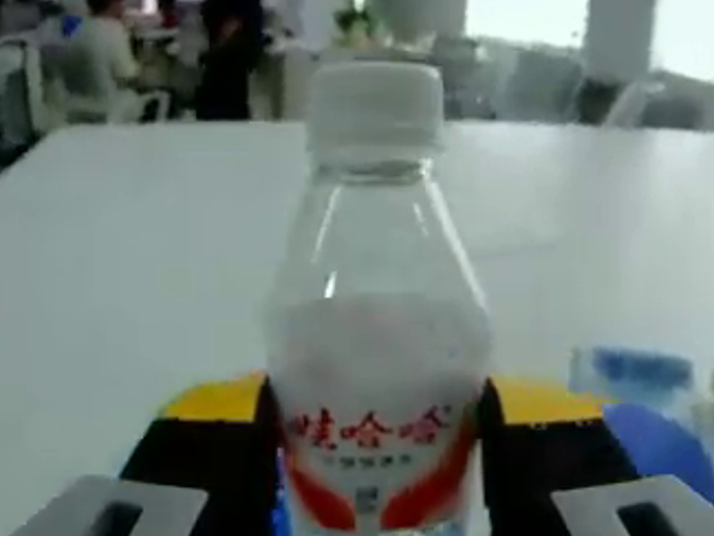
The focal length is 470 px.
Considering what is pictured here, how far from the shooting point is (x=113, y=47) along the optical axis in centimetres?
181.1

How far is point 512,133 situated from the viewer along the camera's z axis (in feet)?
3.250

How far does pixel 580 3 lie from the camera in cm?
263.7

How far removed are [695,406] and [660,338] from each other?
111mm

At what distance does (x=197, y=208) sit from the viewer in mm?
533

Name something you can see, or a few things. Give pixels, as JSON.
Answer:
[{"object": "clear water bottle", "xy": [375, 347]}]

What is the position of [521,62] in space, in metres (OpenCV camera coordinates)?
(0.847, -1.026, 2.126)

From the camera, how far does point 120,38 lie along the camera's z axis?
1.823 m

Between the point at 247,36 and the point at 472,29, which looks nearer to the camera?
the point at 247,36

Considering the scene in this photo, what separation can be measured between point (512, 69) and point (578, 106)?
0.474 meters

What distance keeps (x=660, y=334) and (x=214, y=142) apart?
0.736 metres

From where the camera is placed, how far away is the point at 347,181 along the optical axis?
9.7 centimetres

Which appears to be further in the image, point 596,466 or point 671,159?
point 671,159

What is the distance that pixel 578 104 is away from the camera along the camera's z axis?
226.4 cm

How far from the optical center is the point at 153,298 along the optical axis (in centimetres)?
37.0

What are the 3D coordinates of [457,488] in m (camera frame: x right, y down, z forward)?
(0.024, 0.055, 0.105)

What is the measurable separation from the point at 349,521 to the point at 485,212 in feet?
1.690

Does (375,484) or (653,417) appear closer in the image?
(375,484)
